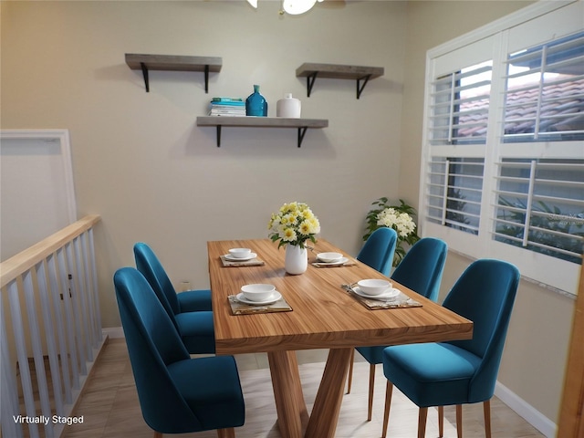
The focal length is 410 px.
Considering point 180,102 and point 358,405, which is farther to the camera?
point 180,102

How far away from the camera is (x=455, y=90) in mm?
3016

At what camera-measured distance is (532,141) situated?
2369mm

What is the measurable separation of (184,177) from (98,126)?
0.79 metres

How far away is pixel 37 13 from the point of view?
3158 millimetres

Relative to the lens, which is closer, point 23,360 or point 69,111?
point 23,360

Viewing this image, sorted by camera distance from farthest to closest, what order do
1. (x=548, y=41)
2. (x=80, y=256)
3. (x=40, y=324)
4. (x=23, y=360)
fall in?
(x=40, y=324) > (x=80, y=256) > (x=548, y=41) > (x=23, y=360)

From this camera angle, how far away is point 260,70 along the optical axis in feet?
11.6

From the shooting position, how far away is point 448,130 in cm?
325

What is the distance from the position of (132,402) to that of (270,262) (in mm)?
1237

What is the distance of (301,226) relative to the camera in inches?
80.2

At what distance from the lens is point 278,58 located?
3568mm

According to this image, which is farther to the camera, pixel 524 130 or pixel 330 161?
pixel 330 161

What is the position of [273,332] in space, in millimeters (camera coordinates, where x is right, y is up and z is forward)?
(-64, -386, 1404)

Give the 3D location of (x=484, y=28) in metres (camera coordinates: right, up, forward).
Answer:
(1.26, 1.24, 2.69)

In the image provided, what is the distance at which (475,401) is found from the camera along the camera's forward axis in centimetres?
182

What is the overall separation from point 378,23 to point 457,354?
295 cm

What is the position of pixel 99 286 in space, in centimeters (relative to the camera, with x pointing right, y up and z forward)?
(-166, -58, 355)

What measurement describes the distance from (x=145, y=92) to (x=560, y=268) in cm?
316

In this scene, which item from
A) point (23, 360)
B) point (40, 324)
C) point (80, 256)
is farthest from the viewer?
point (40, 324)

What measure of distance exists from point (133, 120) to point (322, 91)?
164 centimetres

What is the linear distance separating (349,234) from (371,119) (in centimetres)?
108

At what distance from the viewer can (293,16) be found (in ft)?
11.7
